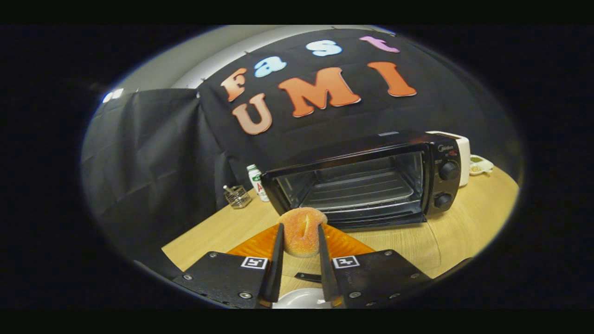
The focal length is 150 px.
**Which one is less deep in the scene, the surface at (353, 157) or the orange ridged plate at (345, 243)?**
the orange ridged plate at (345, 243)

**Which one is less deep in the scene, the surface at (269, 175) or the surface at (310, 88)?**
the surface at (269, 175)

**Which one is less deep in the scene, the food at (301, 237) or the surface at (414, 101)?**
the food at (301, 237)

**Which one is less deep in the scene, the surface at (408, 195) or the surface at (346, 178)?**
the surface at (408, 195)

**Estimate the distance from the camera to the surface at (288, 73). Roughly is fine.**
approx. 70 centimetres

